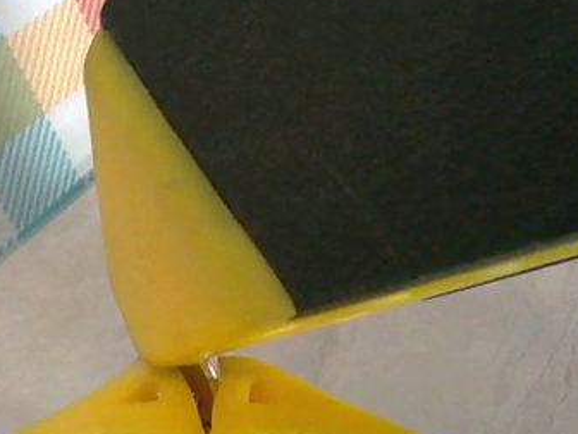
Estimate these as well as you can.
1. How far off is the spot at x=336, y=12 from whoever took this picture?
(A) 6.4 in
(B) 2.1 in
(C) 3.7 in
(B) 2.1 in
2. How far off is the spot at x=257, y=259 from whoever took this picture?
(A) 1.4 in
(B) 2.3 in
(B) 2.3 in
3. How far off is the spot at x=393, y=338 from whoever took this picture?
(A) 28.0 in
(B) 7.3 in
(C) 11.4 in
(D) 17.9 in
(D) 17.9 in
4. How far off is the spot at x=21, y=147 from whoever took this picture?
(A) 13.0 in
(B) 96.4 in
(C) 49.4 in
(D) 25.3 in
(D) 25.3 in
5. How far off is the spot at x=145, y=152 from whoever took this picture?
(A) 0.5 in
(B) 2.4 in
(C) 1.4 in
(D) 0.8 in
(B) 2.4 in
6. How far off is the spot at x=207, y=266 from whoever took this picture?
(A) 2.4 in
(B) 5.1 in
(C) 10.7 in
(A) 2.4 in
